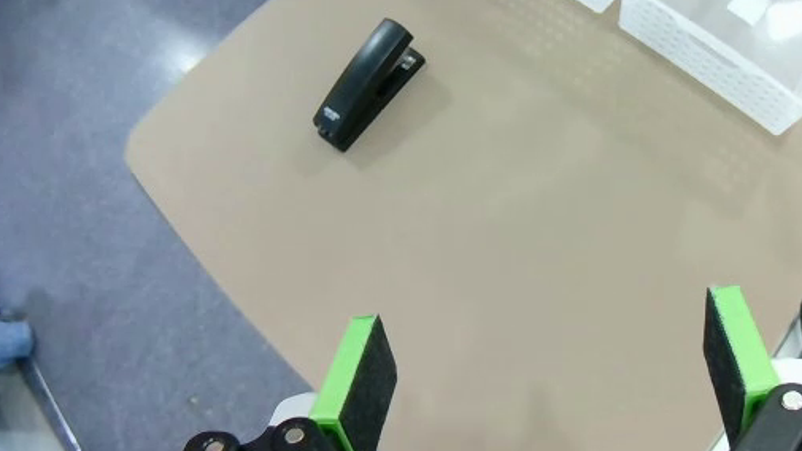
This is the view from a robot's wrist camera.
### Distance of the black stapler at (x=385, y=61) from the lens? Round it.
About 49 cm

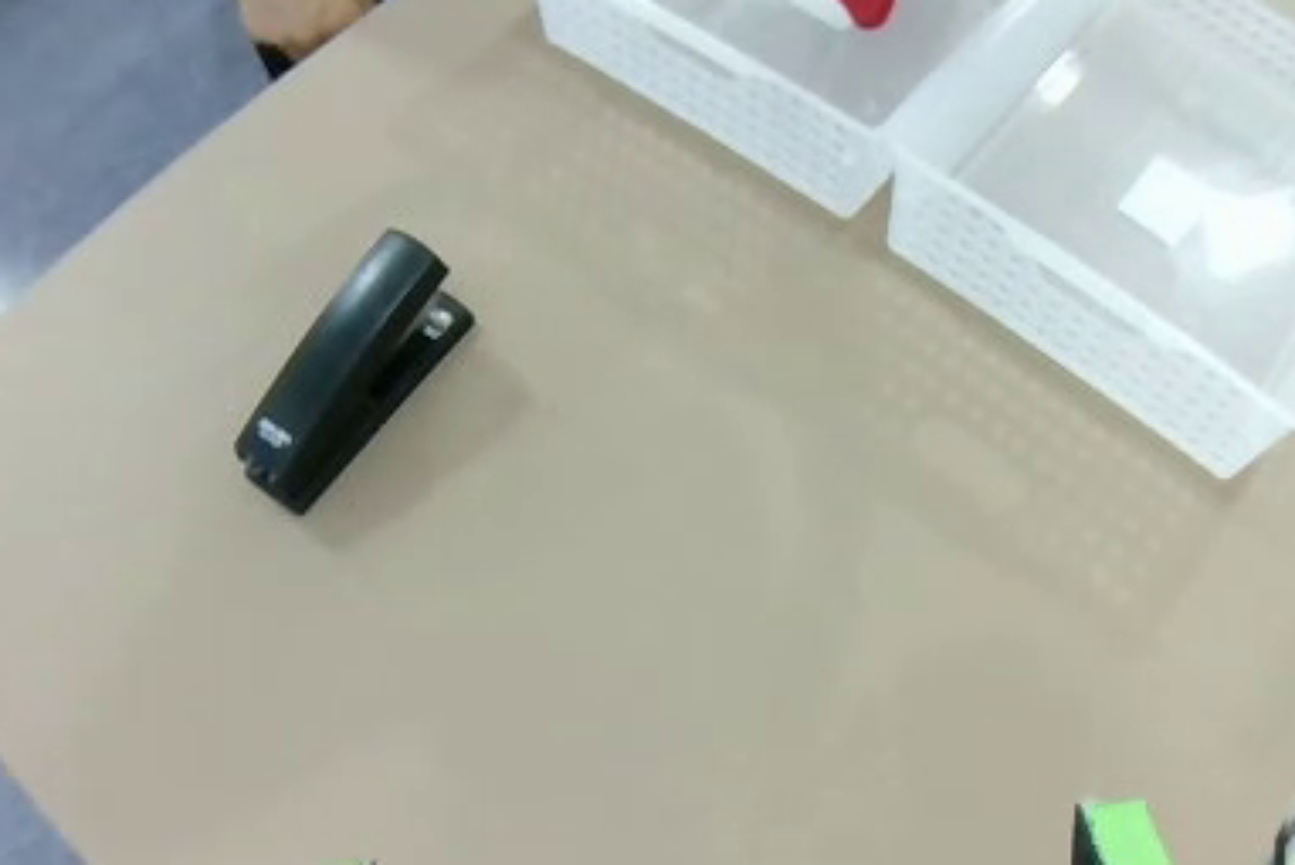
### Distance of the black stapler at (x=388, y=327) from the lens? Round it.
About 49 cm

